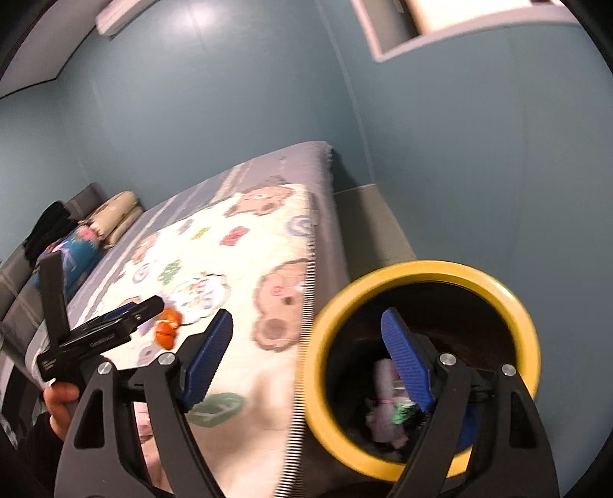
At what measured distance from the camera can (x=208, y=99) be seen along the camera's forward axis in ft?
4.483

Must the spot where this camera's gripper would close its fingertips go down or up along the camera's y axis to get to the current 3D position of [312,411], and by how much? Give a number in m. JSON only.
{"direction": "down", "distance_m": 0.124}

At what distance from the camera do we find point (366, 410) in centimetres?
30.3

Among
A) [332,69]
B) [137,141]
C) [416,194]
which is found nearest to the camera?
[416,194]

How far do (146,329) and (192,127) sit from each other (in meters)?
1.632

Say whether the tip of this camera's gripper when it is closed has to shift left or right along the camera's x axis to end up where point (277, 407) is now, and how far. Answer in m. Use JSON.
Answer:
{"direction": "left", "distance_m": 0.037}

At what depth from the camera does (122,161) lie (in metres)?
1.592

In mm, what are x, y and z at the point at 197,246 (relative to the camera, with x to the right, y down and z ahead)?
(-325, -6, 642)

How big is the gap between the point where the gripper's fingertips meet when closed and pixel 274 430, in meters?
0.181

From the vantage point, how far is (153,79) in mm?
1200

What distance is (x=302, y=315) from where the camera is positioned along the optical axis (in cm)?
34.2

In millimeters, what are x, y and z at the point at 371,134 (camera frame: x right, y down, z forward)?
(376, -676, 1241)

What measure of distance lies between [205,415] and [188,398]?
0.830ft

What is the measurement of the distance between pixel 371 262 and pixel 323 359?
3.031 ft

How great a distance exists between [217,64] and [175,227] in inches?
50.63

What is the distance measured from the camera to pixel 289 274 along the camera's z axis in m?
0.419

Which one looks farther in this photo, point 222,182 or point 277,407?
point 222,182

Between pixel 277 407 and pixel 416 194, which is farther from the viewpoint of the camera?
pixel 416 194

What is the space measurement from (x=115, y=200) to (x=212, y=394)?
2.150 metres

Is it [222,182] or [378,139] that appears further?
[222,182]

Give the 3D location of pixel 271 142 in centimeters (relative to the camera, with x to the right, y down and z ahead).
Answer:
(-27.2, -78.0, 159.2)

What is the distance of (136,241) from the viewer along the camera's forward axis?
1188 millimetres

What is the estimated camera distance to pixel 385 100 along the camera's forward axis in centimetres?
75.9

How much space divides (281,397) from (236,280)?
0.876 ft

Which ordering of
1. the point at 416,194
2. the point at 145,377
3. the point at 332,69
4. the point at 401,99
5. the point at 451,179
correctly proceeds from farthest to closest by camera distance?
the point at 332,69 > the point at 416,194 > the point at 401,99 > the point at 451,179 > the point at 145,377

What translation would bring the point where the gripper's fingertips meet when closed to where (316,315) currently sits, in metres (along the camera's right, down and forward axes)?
(0.012, 0.068, 0.227)

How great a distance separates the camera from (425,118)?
1.604ft
